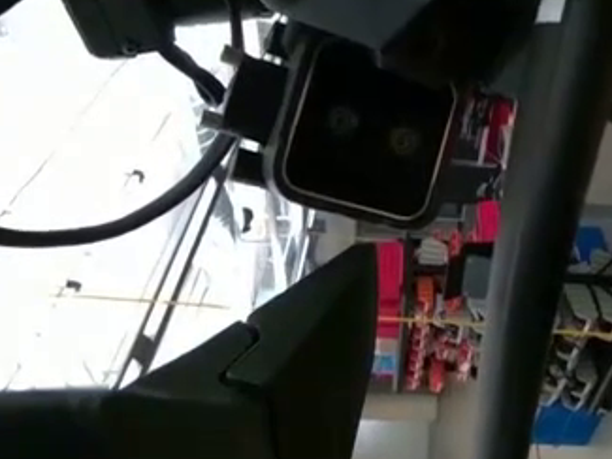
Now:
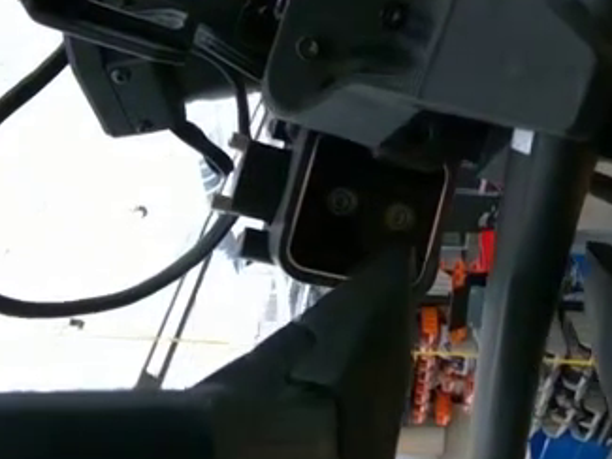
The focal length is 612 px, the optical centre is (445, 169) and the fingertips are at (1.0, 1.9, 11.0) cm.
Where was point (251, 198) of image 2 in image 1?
[244, 119]
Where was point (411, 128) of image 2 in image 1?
[420, 26]
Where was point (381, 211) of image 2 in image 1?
[384, 133]
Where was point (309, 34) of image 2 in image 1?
out of view
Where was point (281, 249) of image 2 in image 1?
[276, 171]
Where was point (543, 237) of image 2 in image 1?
[570, 127]
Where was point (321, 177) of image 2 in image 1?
[319, 97]
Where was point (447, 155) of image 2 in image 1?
[455, 70]
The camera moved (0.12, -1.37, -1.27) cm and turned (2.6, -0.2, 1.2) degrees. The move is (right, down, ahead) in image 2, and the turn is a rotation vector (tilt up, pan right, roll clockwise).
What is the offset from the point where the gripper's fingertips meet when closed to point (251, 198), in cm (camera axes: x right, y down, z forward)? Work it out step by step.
Same point in image 1: (244, 119)
Lens distortion: small
With the camera's turn undone = (244, 119) rotated by (-2.6, 0.2, -1.2) degrees = (246, 151)
Shift in y = 151 − 198 = -47 px
Pixels from centre = 151 − 169 = -18 px
Depth = (focal length × move down − pixels from centre × move ahead) / shift = (612 × (-1.37) − (-18) × (-1.27)) / (-47) = (-838.44 − 22.86) / (-47) = -861.3 / (-47) = 18.3 cm
Right of the camera = (x − centre x) × depth / focal length = (251 − 445) × 18.3 / 612 = -5.8 cm
Down from the camera = (y − centre y) × depth / focal length = (198 − 169) × 18.3 / 612 = 0.9 cm
Offset = (right, down, depth) − fingertips = (-5.8, 0.9, 18.3) − (1.0, 1.9, 11.0) = (-6.8, -1.0, 7.3) cm
Is that point where the fingertips would close? no
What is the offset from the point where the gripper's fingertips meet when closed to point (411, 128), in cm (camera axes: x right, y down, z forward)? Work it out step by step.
Same point in image 1: (420, 26)
Lens distortion: small
With the camera's turn undone = (420, 26) rotated by (-2.6, 0.2, -1.2) degrees = (420, 56)
Shift in y = 56 − 128 = -72 px
Pixels from centre = 56 − 169 = -113 px
Depth = (focal length × move down − pixels from centre × move ahead) / shift = (612 × (-1.37) − (-113) × (-1.27)) / (-72) = (-838.44 − 143.51) / (-72) = -981.95 / (-72) = 13.6 cm
Right of the camera = (x − centre x) × depth / focal length = (411 − 445) × 13.6 / 612 = -0.8 cm
Down from the camera = (y − centre y) × depth / focal length = (128 − 169) × 13.6 / 612 = -0.9 cm
Offset = (right, down, depth) − fingertips = (-0.8, -0.9, 13.6) − (1.0, 1.9, 11.0) = (-1.8, -2.8, 2.6) cm
Is that point where the fingertips would close? no
